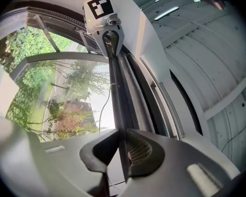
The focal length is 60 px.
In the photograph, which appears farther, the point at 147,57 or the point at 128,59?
the point at 147,57

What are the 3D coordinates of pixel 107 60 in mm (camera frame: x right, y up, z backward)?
(-106, 265, -394)

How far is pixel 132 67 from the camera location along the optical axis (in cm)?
33.2

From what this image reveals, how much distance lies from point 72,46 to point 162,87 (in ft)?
3.36

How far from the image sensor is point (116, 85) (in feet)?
0.47

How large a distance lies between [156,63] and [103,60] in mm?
490

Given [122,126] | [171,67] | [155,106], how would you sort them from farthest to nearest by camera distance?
[171,67] → [155,106] → [122,126]

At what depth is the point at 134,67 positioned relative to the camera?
0.32 metres

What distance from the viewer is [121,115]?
122 millimetres

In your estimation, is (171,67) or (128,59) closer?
(128,59)

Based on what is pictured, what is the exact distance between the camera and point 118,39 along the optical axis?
0.551 ft

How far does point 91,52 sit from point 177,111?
3.290ft

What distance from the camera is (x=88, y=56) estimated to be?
13.44 inches

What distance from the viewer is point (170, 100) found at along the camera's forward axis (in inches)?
27.66

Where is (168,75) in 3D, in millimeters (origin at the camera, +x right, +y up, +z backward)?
(613, 301, -733)

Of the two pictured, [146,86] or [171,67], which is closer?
[146,86]

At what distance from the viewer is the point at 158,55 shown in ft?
1.49

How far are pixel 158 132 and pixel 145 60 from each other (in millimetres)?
548

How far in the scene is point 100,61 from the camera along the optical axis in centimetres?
38.9

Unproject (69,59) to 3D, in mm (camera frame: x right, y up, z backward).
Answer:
(-345, 253, -301)

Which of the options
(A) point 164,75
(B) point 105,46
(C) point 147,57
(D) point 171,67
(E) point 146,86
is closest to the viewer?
(B) point 105,46

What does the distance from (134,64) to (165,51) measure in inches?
61.28
